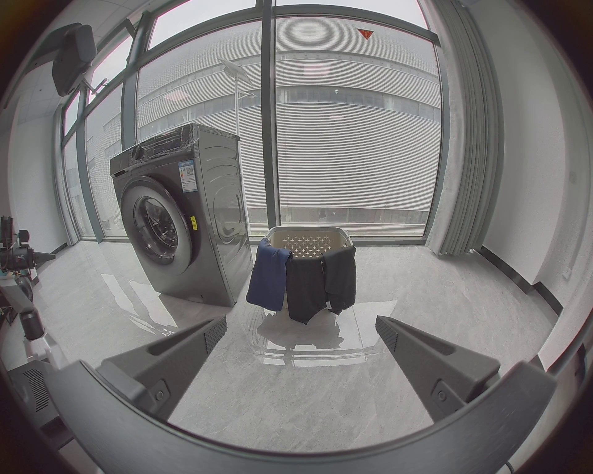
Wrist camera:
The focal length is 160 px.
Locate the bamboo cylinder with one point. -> not in frame
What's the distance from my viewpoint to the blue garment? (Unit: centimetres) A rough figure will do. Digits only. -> 62
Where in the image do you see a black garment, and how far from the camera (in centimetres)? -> 321,280, 62 cm
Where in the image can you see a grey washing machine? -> 178,215
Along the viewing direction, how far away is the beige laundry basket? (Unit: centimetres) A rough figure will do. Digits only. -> 86
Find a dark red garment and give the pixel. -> dark red garment not found
